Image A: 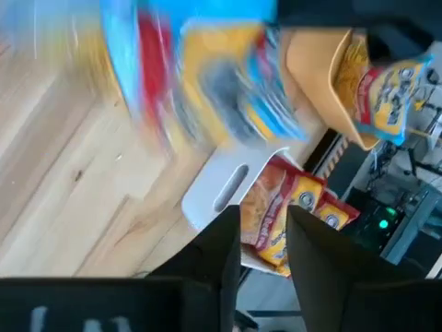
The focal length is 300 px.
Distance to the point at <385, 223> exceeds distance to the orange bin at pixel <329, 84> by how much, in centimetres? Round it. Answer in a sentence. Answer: The range offset of the point at <385, 223> beyond the orange bin at pixel <329, 84> is 214 cm.
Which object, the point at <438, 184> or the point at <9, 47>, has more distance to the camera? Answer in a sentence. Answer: Comparing how far the point at <438, 184> and the point at <9, 47> are from the camera, the farther is the point at <438, 184>.
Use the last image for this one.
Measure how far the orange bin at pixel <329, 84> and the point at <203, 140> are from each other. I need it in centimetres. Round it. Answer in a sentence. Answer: The actual distance between the orange bin at pixel <329, 84> and the point at <203, 140> is close to 15 cm.
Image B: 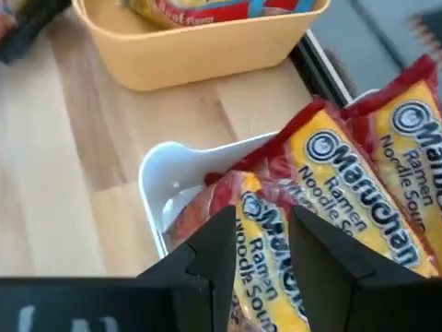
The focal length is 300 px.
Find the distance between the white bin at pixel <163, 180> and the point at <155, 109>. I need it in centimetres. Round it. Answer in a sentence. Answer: The distance from the white bin at pixel <163, 180> to the point at <155, 109> is 10 cm.
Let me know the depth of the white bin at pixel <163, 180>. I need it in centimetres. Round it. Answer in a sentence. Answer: Seen from the camera, the white bin at pixel <163, 180> lies at a depth of 20 cm.
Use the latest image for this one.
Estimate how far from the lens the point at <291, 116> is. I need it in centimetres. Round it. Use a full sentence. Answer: The distance between the camera and the point at <291, 116> comes out to 30 cm.
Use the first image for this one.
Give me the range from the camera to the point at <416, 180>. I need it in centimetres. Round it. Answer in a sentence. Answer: Along the camera's viewing axis, the point at <416, 180> is 272 cm out.
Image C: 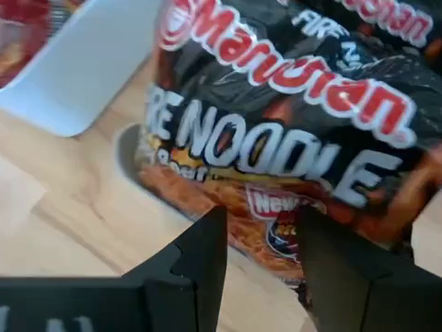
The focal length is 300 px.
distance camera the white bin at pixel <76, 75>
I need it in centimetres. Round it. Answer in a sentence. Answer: By my estimate, the white bin at pixel <76, 75> is 21 cm from the camera.
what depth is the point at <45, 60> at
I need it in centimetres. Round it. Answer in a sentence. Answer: The point at <45, 60> lies at roughly 18 cm from the camera.
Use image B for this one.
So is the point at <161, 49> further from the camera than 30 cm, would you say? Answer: No
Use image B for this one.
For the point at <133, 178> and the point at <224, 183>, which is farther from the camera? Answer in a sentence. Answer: Between the point at <224, 183> and the point at <133, 178>, the one that lies farther from the camera is the point at <133, 178>.
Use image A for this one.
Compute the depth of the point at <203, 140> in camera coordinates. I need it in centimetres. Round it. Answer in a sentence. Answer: The point at <203, 140> appears at a camera distance of 34 cm.
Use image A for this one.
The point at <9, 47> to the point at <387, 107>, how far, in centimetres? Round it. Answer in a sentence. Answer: The real-world distance between the point at <9, 47> and the point at <387, 107> is approximately 41 cm.
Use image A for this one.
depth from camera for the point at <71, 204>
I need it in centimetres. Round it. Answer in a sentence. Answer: Measured from the camera, the point at <71, 204> is 28 cm away.
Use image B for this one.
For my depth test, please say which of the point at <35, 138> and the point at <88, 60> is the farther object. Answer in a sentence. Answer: For the point at <35, 138> versus the point at <88, 60>, the deeper object is the point at <88, 60>.
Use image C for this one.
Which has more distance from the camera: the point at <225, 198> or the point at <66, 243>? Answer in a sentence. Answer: Looking at the point at <66, 243> and the point at <225, 198>, the one further back is the point at <66, 243>.
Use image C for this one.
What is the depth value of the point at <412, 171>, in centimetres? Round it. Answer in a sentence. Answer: Relative to the camera, the point at <412, 171> sits at a depth of 8 cm.
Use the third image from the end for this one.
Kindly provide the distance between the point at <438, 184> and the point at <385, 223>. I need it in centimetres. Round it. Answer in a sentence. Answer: The point at <385, 223> lies at a distance from the point at <438, 184> of about 78 cm.
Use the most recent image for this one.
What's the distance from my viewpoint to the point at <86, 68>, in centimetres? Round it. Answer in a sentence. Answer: The estimated depth of the point at <86, 68> from the camera is 21 cm.
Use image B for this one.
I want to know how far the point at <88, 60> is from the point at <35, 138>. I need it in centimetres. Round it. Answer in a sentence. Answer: From the point at <88, 60> to the point at <35, 138> it is 9 cm.
